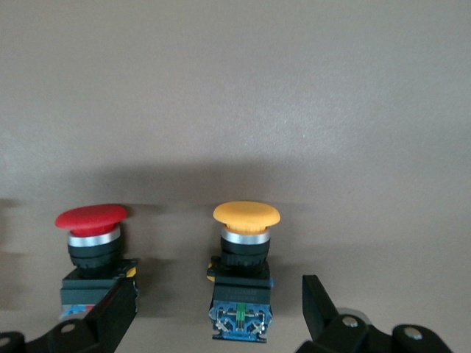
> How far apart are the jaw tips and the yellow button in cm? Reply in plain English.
The gap is 4.2 cm.
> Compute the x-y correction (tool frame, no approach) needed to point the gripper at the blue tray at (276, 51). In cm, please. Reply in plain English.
I don't see any blue tray in this image.
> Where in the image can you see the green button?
I don't see a green button.
